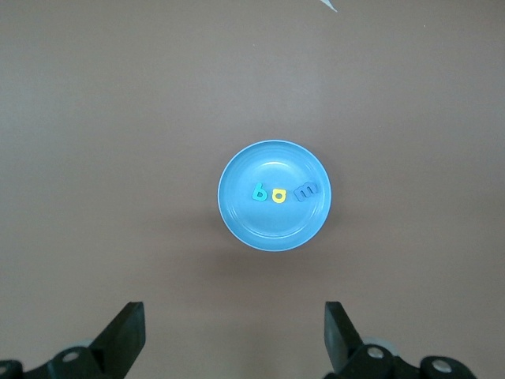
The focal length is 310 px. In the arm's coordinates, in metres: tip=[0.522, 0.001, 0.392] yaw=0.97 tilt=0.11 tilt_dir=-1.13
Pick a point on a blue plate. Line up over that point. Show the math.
Blue plate: pixel (274, 189)
Going straight down, the gripper lands at: (261, 188)
Gap right in the picture ≈ 0.023 m
Gap up in the picture ≈ -0.004 m
Picture right, in the arm's axes = (cos(yaw), sin(yaw)) = (cos(0.97), sin(0.97)) = (0.565, 0.825)
Picture up, in the arm's axes = (-sin(yaw), cos(yaw)) = (-0.825, 0.565)
Move = gap right * picture right + gap up * picture up = 0.023 * (0.565, 0.825) + (-0.004) * (-0.825, 0.565) = (0.016, 0.017) m
Goal = tip + move = (0.522, 0.001) + (0.016, 0.017) = (0.538, 0.018) m
Distance to move = sqrt(0.016^2 + 0.017^2) = 0.023 m
Lined up before the move (within 0.02 m)? 0.023 >= 0.02, so no
